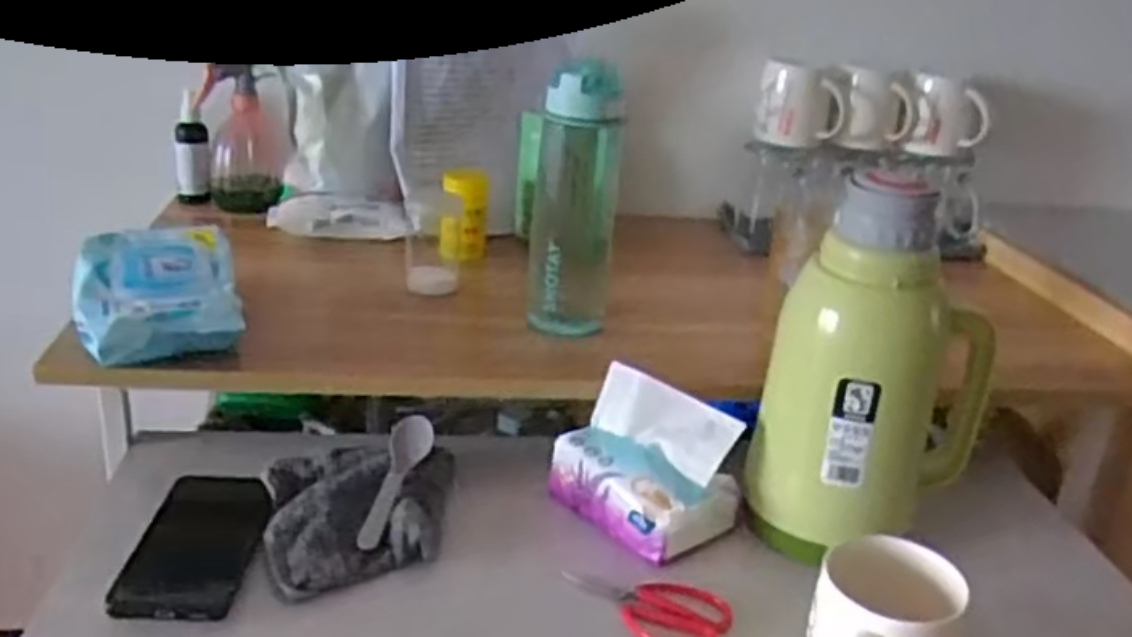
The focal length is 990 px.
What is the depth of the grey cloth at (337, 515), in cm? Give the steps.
Opposite edges: (263, 532), (442, 530)
Physical size across the line of sight ≈ 13.1 cm
Size in the image = sqrt((442 - 263)^2 + (532 - 530)^2) = 179 px
Depth = focal length * physical size / size in the image = 990 * 13.1 / 179 = 72.5 cm
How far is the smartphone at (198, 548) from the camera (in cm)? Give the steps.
Opposite edges: (108, 614), (262, 483)
Physical size across the line of sight ≈ 14.2 cm
Size in the image = sqrt((262 - 108)^2 + (614 - 483)^2) = 202 px
Depth = focal length * physical size / size in the image = 990 * 14.2 / 202 = 69.6 cm
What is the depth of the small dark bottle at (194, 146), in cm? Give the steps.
Opposite edges: (188, 88), (194, 203)
Physical size across the line of sight ≈ 12.7 cm
Size in the image = sqrt((194 - 188)^2 + (203 - 88)^2) = 115 px
Depth = focal length * physical size / size in the image = 990 * 12.7 / 115 = 109.3 cm
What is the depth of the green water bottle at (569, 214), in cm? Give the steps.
Opposite edges: (591, 58), (560, 336)
Physical size across the line of sight ≈ 23.8 cm
Size in the image = sqrt((591 - 560)^2 + (336 - 58)^2) = 280 px
Depth = focal length * physical size / size in the image = 990 * 23.8 / 280 = 84.2 cm
